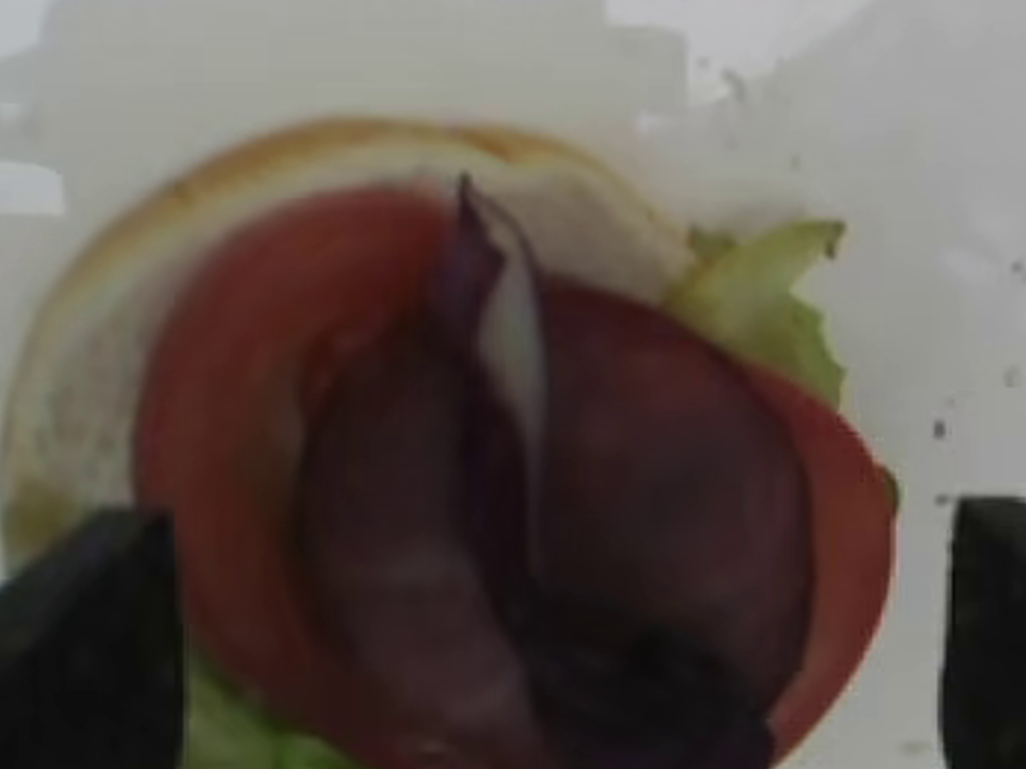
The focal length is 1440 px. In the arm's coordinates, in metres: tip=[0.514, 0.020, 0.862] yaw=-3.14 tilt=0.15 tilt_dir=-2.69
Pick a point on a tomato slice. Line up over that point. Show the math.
Tomato slice: at (311, 279)
Where the gripper would land: (542, 516)
Gap right in the image ≈ -0.021 m
Gap up in the image ≈ 0.016 m
Image right, in the arm's axes = (cos(yaw), sin(yaw)) = (cos(-3.14), sin(-3.14)) = (-1.000, -0.002)
Image up, in the arm's axes = (-sin(yaw), cos(yaw)) = (0.002, -1.000)
Move = gap right × image right + gap up × image up = -0.021 × (-1.000, -0.002) + 0.016 × (0.002, -1.000) = (0.021, -0.016) m
New position = tip + move = (0.514, 0.020) + (0.021, -0.016) = (0.535, 0.004) m
Length of the move = √(0.021² + (-0.016)²) = 0.026 m
Already lined up (within 0.02 m)? 0.026 ≥ 0.02, so no
